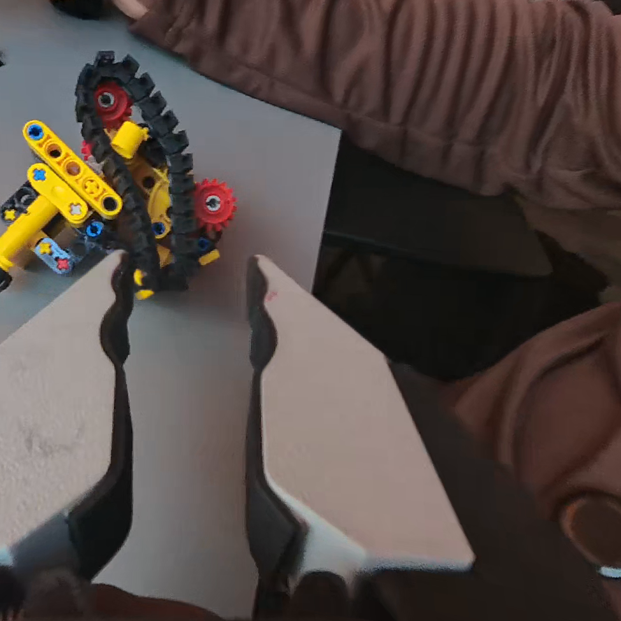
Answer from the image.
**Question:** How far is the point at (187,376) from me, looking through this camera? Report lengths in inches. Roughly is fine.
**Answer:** 8 inches.

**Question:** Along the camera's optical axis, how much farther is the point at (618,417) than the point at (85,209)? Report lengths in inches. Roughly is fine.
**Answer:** It's 5 inches farther away.

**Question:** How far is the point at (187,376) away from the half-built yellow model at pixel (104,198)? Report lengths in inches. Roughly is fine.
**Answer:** They're about 3 inches apart.

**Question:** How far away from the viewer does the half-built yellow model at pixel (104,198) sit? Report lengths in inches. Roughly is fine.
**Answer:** 6 inches, roughly.

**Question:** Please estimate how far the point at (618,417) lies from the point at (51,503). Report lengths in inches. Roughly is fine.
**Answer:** Best guess: 10 inches.

